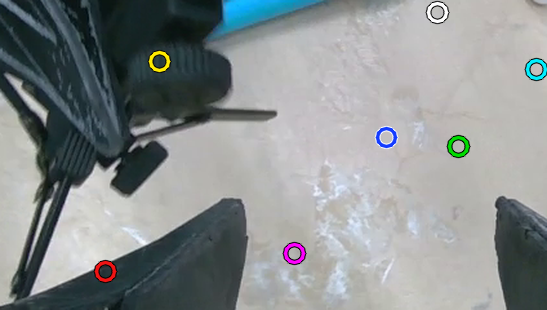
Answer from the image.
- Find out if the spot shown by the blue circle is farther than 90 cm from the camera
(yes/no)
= No
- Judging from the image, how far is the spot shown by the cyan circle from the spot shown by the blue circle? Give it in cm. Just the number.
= 14.4
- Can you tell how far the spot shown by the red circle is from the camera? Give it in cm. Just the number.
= 10.1
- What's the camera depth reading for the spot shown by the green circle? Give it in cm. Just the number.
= 43.2
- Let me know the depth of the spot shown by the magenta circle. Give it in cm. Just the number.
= 42.5
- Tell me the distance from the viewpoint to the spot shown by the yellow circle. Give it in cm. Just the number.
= 12.9
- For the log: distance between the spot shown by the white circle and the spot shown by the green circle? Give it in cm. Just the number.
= 12.1
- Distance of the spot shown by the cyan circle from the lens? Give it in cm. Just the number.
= 44.2
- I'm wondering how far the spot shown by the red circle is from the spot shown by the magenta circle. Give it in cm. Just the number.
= 33.1
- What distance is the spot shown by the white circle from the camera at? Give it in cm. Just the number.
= 46.2
